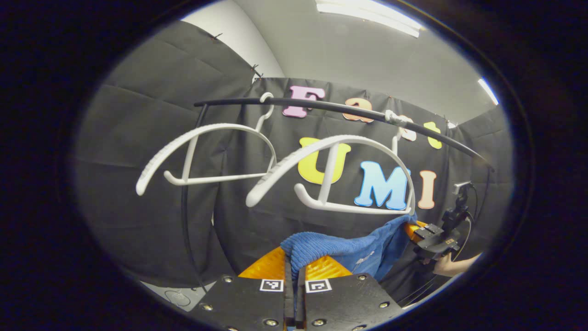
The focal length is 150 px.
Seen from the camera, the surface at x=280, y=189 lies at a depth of 1.011 m.
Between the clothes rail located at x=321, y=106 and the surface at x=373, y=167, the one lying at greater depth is the surface at x=373, y=167.
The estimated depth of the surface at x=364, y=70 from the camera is 1.812 m.
